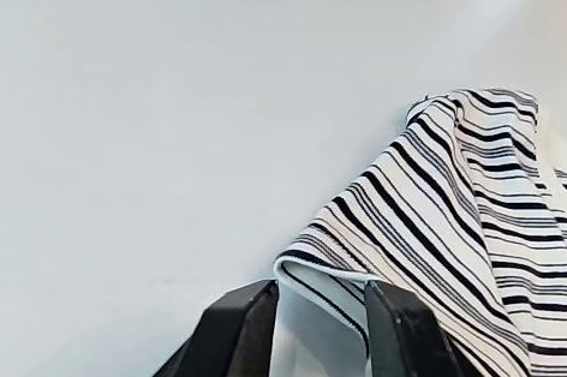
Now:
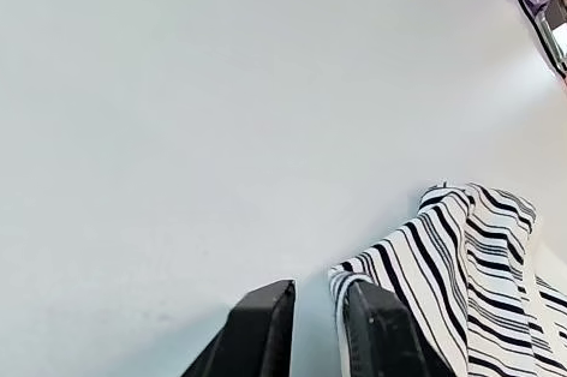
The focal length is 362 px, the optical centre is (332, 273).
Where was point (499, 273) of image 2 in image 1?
[509, 173]
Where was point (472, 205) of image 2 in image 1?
[460, 110]
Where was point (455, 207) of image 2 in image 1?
[440, 114]
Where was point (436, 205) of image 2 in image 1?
[419, 118]
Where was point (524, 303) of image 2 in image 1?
[546, 198]
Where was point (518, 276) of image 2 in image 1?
[533, 174]
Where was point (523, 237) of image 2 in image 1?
[528, 131]
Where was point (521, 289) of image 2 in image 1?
[540, 186]
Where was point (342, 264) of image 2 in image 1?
[334, 201]
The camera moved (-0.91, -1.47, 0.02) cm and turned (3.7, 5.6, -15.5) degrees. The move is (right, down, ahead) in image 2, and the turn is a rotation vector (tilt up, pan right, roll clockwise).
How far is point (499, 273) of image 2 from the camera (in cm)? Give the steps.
Same point in image 1: (509, 173)
Lens distortion: small
With the camera's turn undone = (509, 173) rotated by (-3.7, -5.6, 15.5) degrees = (482, 245)
Parallax in y = 245 − 273 = -28 px
Pixels from centre = 245 − 273 = -28 px
Depth = (focal length × move down − pixels from centre × move ahead) / parallax = (362 × (-1.47) − (-28) × 0.02) / (-28) = (-532.14 − (-0.56)) / (-28) = -531.58 / (-28) = 19.0 cm
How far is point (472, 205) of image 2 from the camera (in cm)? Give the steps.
Same point in image 1: (460, 110)
Lens distortion: small
With the camera's turn undone = (460, 110) rotated by (-3.7, -5.6, 15.5) degrees = (453, 175)
Parallax in y = 175 − 205 = -30 px
Pixels from centre = 175 − 273 = -98 px
Depth = (focal length × move down − pixels from centre × move ahead) / parallax = (362 × (-1.47) − (-98) × 0.02) / (-30) = (-532.14 − (-1.96)) / (-30) = -530.18 / (-30) = 17.7 cm
